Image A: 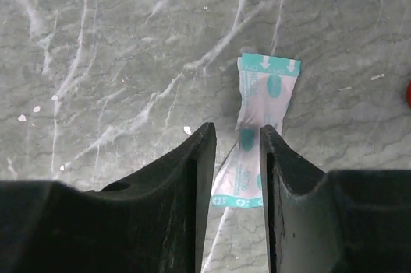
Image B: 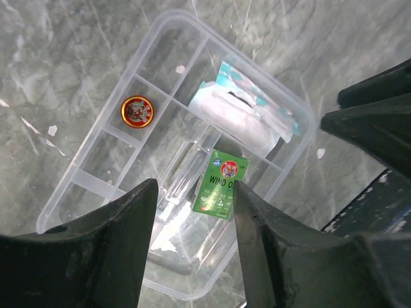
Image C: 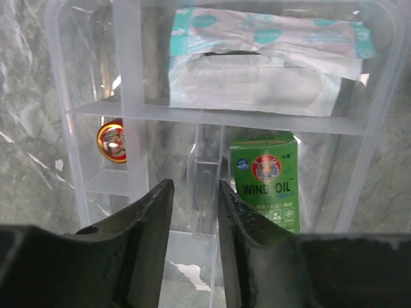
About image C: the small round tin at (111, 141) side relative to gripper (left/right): left
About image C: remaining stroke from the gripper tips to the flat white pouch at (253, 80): 3.3 cm
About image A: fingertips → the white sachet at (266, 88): 2.5 cm
